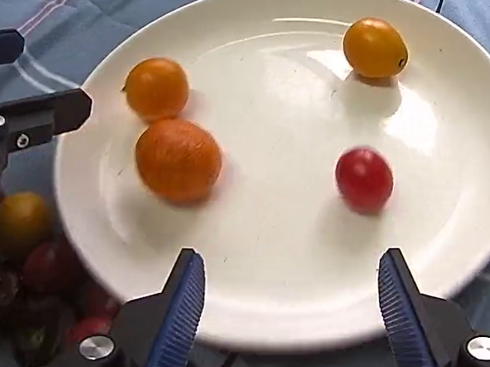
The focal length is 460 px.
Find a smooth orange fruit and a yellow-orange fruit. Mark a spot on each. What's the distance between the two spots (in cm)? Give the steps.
Smooth orange fruit: at (157, 88), depth ≈ 25.6 cm
Yellow-orange fruit: at (374, 48), depth ≈ 27.1 cm
Difference in the image plane ≈ 12.9 cm
Depth difference = 27.1 - 25.6 = 1.5 cm
Total distance = sqrt(difference in the image plane^2 + depth difference^2) = sqrt(12.9^2 + 1.5^2) = 13.0 cm
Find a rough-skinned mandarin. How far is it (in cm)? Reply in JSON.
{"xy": [178, 160], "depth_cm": 21.7}
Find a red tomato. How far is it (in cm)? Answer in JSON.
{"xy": [363, 179], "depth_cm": 21.6}
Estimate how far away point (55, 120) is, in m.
0.170
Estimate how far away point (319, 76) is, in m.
0.297
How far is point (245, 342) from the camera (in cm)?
15.9
